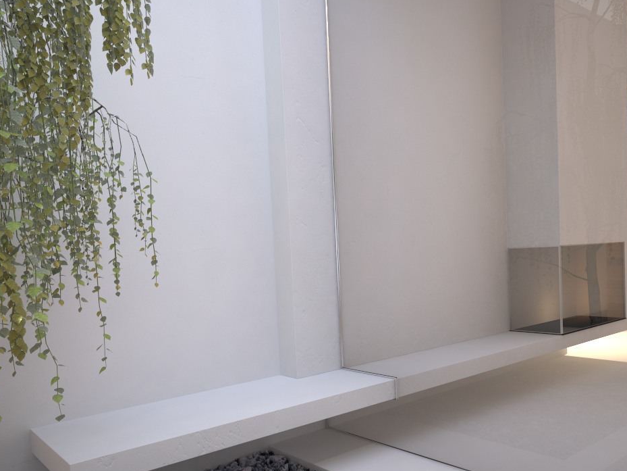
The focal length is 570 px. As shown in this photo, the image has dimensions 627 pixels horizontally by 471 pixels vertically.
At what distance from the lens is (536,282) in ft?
7.16

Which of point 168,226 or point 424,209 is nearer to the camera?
point 424,209

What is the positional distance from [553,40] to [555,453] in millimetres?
1653

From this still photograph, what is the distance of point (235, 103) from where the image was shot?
335cm

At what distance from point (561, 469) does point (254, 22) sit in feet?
9.32

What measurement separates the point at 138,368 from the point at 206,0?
1.90 m

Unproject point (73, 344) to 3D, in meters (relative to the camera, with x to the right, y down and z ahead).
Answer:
(-1.03, 0.50, 2.89)

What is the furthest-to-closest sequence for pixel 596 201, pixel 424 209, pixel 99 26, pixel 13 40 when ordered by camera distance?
pixel 99 26 > pixel 424 209 > pixel 596 201 > pixel 13 40

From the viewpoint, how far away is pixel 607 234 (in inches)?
75.1

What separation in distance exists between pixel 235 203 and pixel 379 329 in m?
1.05

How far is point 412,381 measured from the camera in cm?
285

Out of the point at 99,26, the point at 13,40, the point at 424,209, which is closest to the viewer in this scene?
the point at 13,40

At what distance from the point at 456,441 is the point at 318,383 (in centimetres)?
82

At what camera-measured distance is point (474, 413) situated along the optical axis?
2.48 metres

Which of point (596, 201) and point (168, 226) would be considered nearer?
point (596, 201)

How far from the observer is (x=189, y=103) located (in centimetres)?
323

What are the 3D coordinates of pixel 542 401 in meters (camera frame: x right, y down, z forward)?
(0.93, 0.68, 2.15)

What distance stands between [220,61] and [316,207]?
0.90 meters

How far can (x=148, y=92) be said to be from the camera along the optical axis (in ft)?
10.3

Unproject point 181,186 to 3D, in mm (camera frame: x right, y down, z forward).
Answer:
(-637, -237, 3178)

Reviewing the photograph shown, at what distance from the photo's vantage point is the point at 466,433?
253 centimetres

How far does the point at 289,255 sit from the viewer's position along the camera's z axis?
327cm

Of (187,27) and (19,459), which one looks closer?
(19,459)
